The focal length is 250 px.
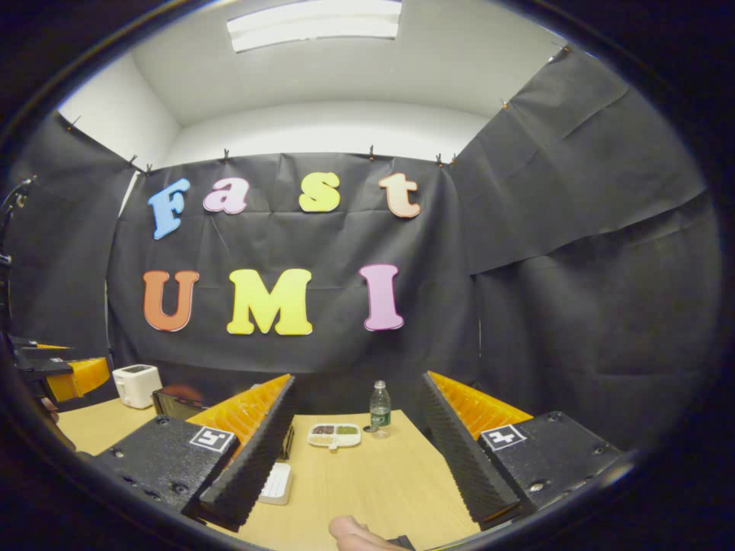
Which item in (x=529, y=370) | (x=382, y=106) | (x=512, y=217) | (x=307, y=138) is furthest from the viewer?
(x=382, y=106)

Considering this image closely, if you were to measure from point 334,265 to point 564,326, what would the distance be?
0.893 metres

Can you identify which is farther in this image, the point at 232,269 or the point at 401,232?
the point at 401,232

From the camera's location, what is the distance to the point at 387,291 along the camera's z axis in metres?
1.016

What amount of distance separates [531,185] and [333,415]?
124.3cm

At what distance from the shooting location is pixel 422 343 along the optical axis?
39.29 inches

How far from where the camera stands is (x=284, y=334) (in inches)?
36.32

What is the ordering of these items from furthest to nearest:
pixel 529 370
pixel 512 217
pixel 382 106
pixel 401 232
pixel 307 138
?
1. pixel 382 106
2. pixel 307 138
3. pixel 401 232
4. pixel 512 217
5. pixel 529 370

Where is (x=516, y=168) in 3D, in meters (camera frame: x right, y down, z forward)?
(0.561, -0.453, 0.724)

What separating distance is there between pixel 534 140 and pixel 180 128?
252.5cm

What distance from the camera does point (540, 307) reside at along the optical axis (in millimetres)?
658

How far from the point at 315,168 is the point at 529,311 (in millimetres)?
1177

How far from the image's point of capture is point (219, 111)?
55.27 inches

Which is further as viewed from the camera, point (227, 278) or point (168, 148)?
point (168, 148)

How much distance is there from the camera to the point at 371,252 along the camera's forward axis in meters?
1.061

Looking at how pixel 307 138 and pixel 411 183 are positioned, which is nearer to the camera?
pixel 411 183

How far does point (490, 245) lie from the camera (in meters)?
0.917

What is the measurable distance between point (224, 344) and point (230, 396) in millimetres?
252

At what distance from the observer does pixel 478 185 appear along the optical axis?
965mm

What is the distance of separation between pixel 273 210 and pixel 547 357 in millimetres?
1266

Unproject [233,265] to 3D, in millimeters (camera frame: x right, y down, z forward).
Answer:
(-567, -52, 947)

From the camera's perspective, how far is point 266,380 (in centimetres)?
84.8

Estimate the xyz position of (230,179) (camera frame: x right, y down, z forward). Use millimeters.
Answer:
(-680, -557, 1027)
